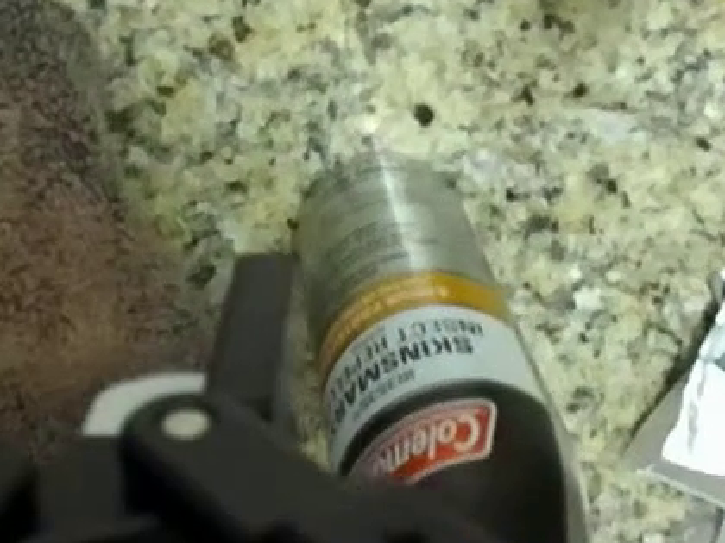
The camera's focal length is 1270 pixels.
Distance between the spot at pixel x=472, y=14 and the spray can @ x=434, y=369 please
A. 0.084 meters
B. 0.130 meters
B.
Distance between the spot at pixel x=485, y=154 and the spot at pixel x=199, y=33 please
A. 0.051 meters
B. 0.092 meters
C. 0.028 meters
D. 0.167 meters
B.
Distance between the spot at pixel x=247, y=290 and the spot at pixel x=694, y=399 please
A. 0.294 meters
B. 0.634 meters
A.
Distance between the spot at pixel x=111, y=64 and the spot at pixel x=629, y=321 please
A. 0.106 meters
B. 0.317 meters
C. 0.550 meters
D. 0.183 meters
D.
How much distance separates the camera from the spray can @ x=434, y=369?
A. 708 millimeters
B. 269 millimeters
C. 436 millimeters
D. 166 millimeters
B.
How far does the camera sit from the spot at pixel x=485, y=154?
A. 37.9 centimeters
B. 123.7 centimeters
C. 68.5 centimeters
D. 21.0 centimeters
A.
